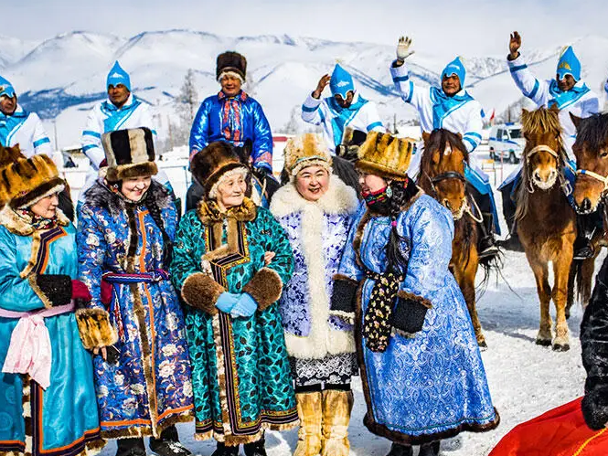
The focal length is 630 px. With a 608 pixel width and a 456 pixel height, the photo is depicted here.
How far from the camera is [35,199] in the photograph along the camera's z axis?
3.47 m

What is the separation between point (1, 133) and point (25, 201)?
17.6 feet

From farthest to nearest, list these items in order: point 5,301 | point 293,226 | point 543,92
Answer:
point 543,92
point 293,226
point 5,301

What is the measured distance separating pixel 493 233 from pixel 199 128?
3.62 meters

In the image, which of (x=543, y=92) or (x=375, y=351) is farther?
(x=543, y=92)

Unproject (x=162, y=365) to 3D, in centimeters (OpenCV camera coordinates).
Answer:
(-84, 82, 378)

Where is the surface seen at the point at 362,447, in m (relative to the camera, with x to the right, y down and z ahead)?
(0.41, 1.51, 4.34)

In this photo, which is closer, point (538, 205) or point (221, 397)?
point (221, 397)

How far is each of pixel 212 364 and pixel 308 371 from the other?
62 cm

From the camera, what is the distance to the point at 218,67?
5699mm

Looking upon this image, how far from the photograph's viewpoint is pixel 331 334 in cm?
387

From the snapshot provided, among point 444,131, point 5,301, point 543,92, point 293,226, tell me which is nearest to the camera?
point 5,301

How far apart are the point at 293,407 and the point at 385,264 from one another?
3.61 ft

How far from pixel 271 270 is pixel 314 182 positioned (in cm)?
62

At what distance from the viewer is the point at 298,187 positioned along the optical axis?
3987mm

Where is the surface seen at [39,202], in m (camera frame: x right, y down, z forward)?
(-1.44, -0.14, 3.51)

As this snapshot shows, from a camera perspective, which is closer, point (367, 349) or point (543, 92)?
point (367, 349)

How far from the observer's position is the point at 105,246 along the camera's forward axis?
12.2 feet

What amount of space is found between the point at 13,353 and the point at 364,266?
197cm

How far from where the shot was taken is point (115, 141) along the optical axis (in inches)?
145

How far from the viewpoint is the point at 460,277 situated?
639 cm

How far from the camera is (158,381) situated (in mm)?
3783

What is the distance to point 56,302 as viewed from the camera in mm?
3434
